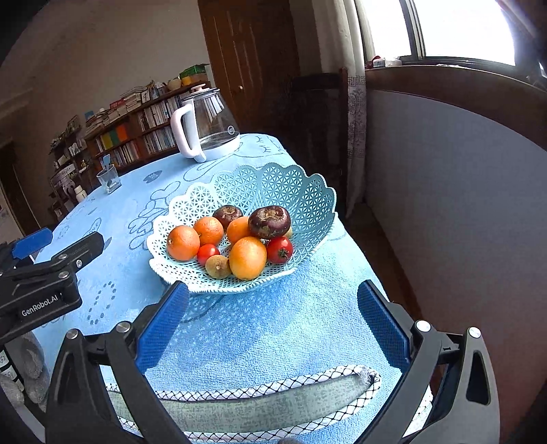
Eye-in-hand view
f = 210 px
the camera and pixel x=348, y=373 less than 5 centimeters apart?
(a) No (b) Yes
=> a
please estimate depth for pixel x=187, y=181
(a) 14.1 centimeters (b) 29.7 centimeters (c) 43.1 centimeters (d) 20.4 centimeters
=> c
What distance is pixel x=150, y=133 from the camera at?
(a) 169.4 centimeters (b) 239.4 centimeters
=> a
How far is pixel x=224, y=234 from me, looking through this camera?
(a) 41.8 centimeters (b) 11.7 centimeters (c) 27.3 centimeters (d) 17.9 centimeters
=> c
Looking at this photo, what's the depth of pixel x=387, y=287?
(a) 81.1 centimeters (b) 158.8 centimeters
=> a
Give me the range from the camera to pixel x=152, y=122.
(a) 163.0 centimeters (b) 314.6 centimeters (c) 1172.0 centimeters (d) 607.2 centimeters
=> a
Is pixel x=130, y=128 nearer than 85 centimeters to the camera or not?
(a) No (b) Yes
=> a
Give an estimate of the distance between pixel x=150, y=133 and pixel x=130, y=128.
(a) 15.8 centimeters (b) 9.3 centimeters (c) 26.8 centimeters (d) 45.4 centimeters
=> c
